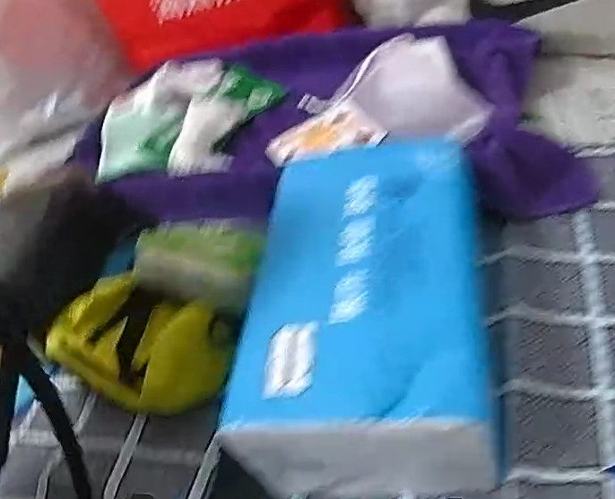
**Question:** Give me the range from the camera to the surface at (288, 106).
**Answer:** About 42.8 cm from the camera.

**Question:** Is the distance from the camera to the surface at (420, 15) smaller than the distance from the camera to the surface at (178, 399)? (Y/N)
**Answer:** N.

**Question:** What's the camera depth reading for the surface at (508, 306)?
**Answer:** Somewhere near 24.0 cm.

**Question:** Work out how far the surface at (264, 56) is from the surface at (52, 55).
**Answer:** About 22.6 cm, straight-line.

